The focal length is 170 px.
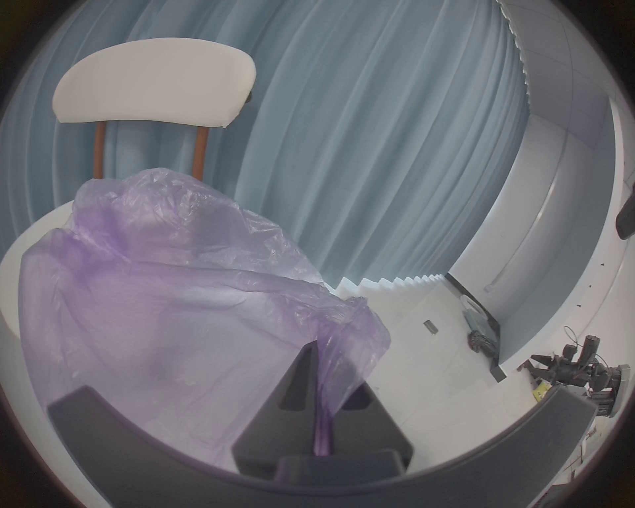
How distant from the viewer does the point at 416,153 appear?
578mm

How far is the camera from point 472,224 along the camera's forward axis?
142.0 cm

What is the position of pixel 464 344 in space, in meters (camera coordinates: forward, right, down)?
(0.982, 1.153, 0.710)

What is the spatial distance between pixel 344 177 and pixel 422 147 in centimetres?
48.2

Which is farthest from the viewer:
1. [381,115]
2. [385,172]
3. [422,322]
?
[422,322]

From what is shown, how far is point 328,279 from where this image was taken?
949 millimetres

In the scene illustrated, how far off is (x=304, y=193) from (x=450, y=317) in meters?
1.609

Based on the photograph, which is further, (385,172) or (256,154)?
(385,172)

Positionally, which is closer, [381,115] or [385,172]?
[381,115]

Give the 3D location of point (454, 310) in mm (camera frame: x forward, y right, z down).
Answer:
(1359, 1345, 556)

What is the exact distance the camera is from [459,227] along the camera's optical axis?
49.93 inches

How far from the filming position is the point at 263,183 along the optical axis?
48.4cm

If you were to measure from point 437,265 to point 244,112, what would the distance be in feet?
6.468

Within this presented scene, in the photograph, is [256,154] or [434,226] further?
[434,226]

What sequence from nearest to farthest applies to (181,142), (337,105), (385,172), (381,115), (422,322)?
1. (181,142)
2. (337,105)
3. (381,115)
4. (385,172)
5. (422,322)

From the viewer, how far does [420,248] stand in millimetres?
1162

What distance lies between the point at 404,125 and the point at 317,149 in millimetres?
437

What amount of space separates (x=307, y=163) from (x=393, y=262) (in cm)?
91.7

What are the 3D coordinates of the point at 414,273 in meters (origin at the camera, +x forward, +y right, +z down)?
(1.412, 0.874, 0.169)

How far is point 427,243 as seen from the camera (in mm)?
1177

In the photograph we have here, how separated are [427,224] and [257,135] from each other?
1.093 meters

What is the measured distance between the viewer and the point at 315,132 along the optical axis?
419 mm

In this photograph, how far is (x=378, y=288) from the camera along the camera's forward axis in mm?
1177
